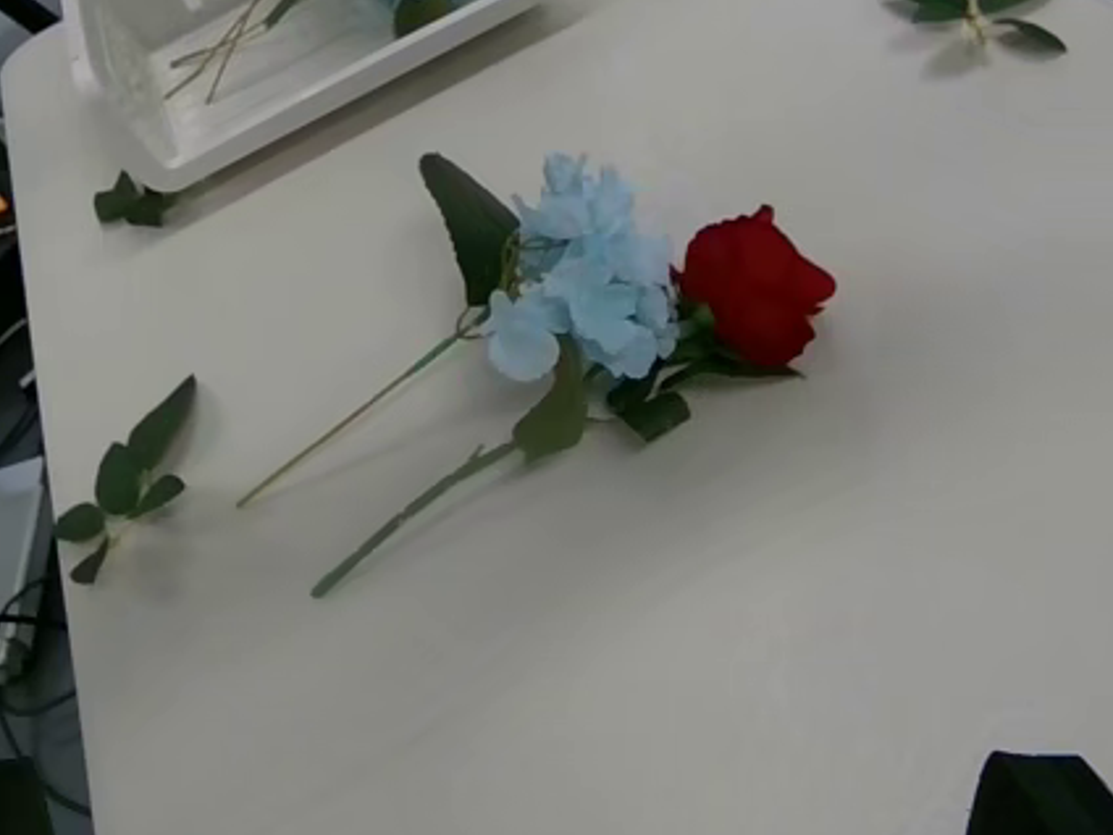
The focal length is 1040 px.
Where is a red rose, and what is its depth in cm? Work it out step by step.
Pixel: (759, 295)
Endpoints: (706, 229), (807, 343)
Size in the image = sqrt((807 - 706)**2 + (343 - 229)**2) = 152 px
True size ~ 7.7 cm
Distance from the camera = focal length * true size / size in the image = 1040 * 7.7 / 152 = 52.7 cm
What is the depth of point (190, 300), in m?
0.722
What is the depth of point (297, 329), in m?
0.668
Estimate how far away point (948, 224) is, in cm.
56.2
